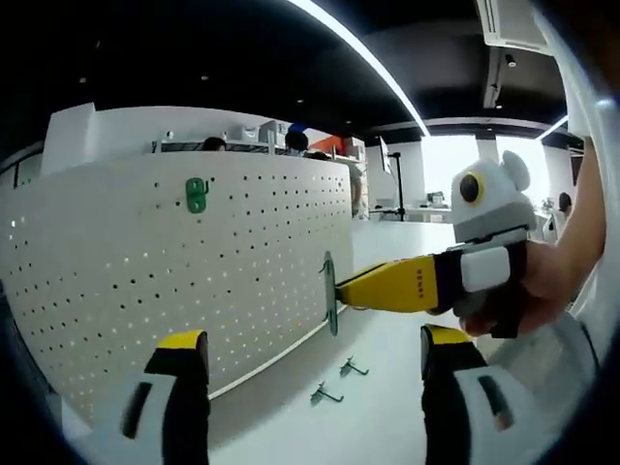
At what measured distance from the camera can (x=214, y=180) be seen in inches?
9.45

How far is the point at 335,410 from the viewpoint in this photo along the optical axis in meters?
0.223

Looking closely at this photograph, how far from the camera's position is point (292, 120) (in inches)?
135.93

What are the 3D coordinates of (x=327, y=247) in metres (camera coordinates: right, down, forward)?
(0.033, 0.024, 0.444)

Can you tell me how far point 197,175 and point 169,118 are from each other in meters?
2.789

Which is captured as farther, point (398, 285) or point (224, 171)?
point (224, 171)

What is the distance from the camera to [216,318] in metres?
0.253

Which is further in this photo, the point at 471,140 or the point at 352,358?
the point at 471,140

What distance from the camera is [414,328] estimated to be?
39.1cm

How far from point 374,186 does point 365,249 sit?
434.9cm

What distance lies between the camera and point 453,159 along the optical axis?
13.364 feet

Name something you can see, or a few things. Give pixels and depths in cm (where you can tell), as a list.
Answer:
- white pegboard (145, 281): 17.6 cm
- white table (387, 407)

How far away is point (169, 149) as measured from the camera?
174.6 cm

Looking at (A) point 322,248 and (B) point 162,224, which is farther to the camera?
(A) point 322,248

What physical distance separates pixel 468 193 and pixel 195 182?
289 millimetres

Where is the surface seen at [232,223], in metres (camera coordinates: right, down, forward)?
(-0.110, -0.018, 0.268)

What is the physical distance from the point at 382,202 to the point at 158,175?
10.605ft

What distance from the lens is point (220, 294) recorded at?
0.258 metres
